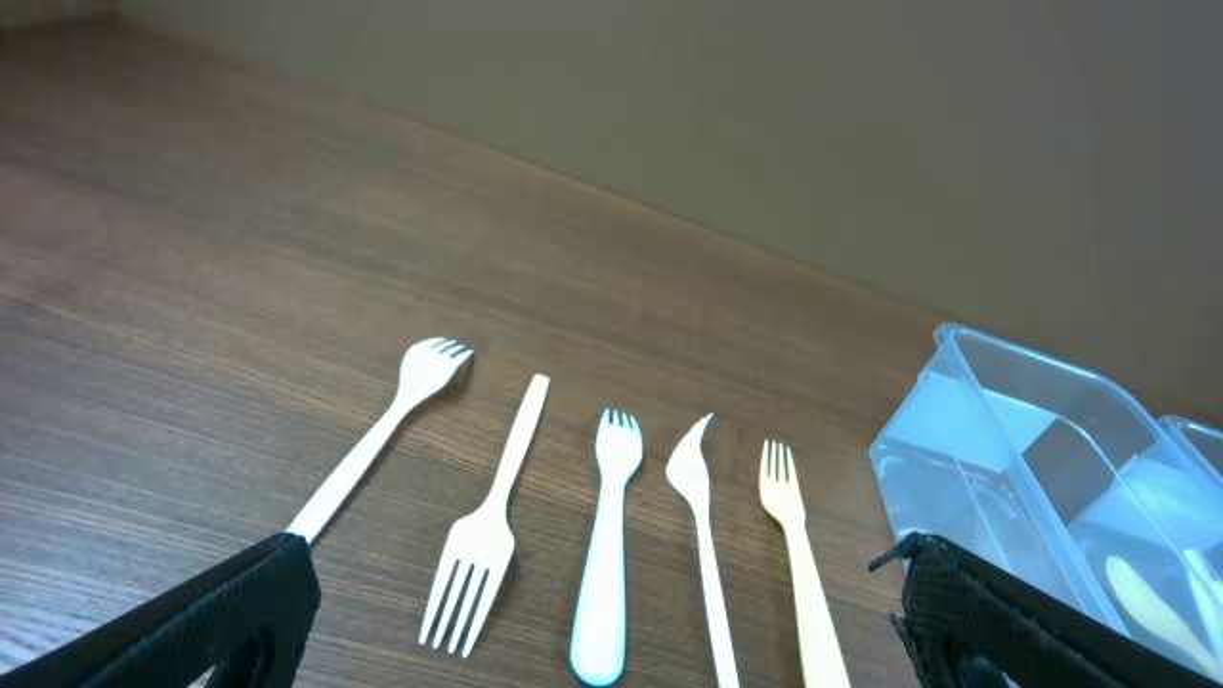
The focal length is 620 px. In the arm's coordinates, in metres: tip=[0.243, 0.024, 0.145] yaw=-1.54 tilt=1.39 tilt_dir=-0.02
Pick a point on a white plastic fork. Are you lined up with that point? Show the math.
White plastic fork: at (434, 356)
Spot straight below the gripper: below the picture
Gap right in the picture ~ -0.054 m
Gap up in the picture ~ 0.208 m
Picture right, in the arm's axes = (cos(yaw), sin(yaw)) = (cos(-1.54), sin(-1.54)) = (0.031, -1.000)
Picture up, in the arm's axes = (-sin(yaw), cos(yaw)) = (1.000, 0.031)
Move = gap right * picture right + gap up * picture up = -0.054 * (0.031, -1.000) + 0.208 * (1.000, 0.031) = (0.206, 0.060) m
Goal = tip + move = (0.243, 0.024) + (0.206, 0.060) = (0.449, 0.084) m
Distance to move = sqrt(0.206**2 + 0.060**2) = 0.215 m
Lined up (within 0.02 m)? 0.215 >= 0.02, so no
